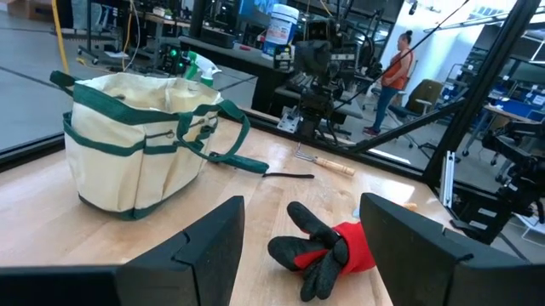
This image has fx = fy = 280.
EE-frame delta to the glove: right 5 cm / down 15 cm / forward 15 cm
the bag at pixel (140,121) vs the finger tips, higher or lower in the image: higher
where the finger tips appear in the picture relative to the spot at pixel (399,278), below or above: above
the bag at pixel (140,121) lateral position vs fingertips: left 15 cm
